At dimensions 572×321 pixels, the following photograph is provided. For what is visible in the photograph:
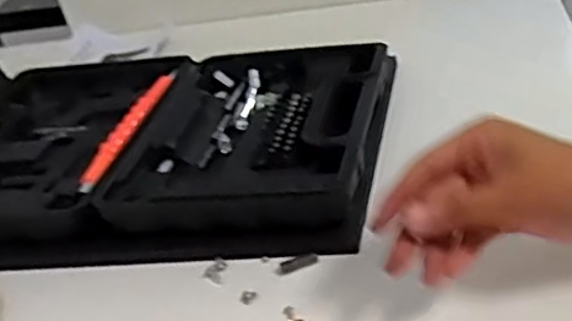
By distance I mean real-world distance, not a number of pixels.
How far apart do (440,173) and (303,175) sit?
0.410 feet

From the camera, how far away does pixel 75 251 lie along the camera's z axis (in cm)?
49.2

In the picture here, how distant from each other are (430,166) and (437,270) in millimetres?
52

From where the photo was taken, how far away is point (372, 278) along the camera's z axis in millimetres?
411

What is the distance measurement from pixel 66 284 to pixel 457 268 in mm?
250

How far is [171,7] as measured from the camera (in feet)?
2.56

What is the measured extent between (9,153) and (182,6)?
0.889 feet

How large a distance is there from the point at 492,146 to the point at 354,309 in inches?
4.72

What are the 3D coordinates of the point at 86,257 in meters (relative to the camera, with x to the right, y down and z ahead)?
(-0.122, 0.060, 0.491)

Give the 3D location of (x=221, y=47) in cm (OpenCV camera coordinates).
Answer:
(-6.8, -12.5, 79.7)

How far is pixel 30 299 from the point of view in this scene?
18.68 inches

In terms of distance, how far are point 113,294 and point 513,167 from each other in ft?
0.83

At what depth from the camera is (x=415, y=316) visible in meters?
0.38

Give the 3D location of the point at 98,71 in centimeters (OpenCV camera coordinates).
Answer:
(-16.2, -8.1, 67.1)

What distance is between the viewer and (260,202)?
1.483 ft

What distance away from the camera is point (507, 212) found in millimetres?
346

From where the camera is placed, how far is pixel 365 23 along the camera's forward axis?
758 mm

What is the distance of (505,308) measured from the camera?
370mm
